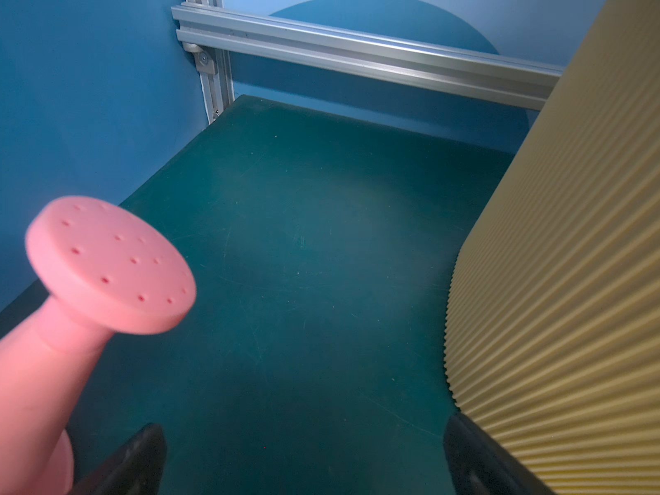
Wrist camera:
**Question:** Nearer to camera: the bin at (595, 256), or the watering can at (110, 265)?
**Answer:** Closer: the watering can

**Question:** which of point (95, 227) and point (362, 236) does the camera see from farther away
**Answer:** Probably point (362, 236).

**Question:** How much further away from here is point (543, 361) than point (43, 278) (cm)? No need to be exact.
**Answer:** Point (543, 361) sits 6 cm further back.

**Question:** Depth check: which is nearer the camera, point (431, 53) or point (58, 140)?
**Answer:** point (58, 140)

